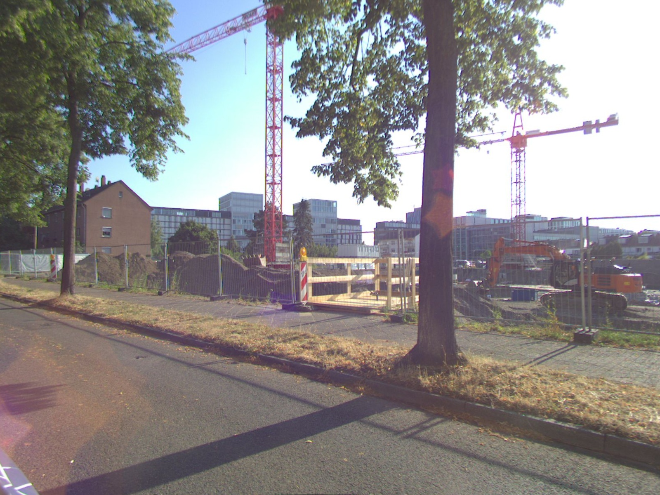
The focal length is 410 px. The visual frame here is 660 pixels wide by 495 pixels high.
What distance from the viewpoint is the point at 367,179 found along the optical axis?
8395mm

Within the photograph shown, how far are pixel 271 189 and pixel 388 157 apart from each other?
61575 mm

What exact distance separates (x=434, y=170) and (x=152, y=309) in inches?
381

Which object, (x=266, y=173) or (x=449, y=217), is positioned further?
(x=266, y=173)

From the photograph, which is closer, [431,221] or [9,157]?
[431,221]

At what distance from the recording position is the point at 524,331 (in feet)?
76.9

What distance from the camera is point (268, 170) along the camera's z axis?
221 feet

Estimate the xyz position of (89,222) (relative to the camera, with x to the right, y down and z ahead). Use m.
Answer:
(-33.67, -3.37, 56.39)

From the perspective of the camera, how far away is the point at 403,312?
30.1 feet

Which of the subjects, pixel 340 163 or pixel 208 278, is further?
pixel 208 278

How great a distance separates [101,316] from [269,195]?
185 ft

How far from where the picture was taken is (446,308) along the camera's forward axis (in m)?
5.02

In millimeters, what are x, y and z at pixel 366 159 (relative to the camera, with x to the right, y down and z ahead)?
(649, -1543, 7442)

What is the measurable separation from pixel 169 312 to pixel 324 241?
4676 millimetres

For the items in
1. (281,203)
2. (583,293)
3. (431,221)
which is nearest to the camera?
(431,221)

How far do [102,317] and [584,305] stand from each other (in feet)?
35.1

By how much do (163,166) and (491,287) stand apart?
27916 millimetres

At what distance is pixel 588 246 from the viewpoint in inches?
269

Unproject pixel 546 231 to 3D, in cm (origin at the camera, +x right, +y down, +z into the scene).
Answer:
(373, -27, 724)

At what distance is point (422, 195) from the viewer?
17.1 feet

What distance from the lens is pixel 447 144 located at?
16.6 feet

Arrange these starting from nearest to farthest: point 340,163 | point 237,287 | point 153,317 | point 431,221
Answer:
1. point 431,221
2. point 340,163
3. point 153,317
4. point 237,287

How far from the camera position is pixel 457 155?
744 cm
